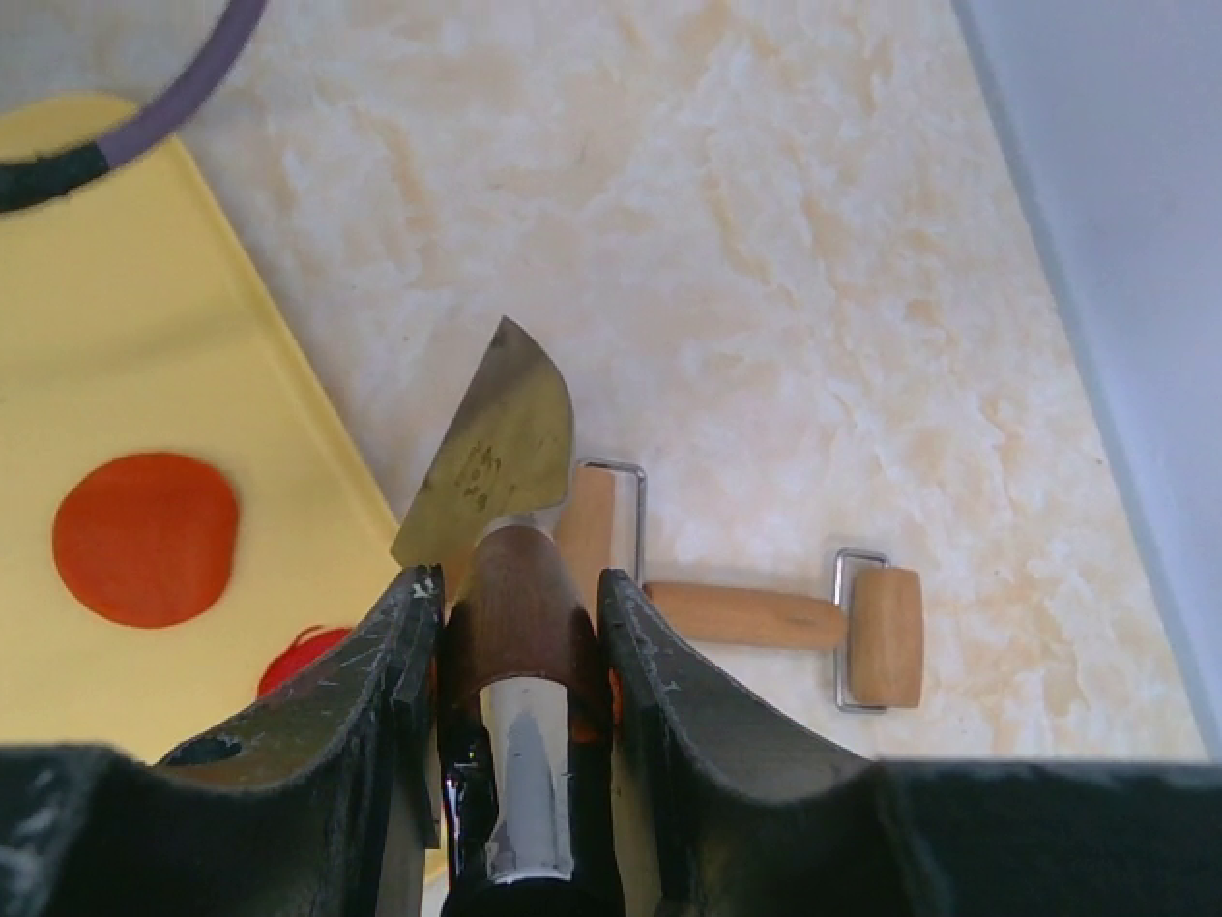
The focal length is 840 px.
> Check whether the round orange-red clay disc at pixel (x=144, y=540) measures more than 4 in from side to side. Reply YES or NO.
NO
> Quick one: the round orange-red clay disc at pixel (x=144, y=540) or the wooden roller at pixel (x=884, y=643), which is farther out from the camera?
The wooden roller
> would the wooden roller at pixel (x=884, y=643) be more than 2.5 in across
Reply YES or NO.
NO
